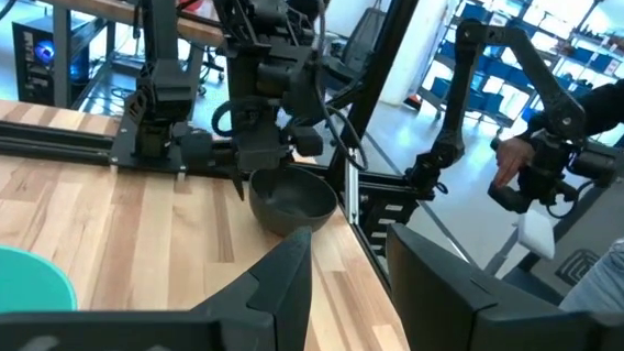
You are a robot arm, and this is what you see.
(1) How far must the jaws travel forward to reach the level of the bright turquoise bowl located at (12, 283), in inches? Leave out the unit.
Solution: 3.8
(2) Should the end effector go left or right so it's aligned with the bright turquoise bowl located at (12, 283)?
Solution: left
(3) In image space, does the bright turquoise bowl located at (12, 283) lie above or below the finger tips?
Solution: below
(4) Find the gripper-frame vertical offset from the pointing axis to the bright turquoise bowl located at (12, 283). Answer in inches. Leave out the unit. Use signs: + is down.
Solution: 3.5
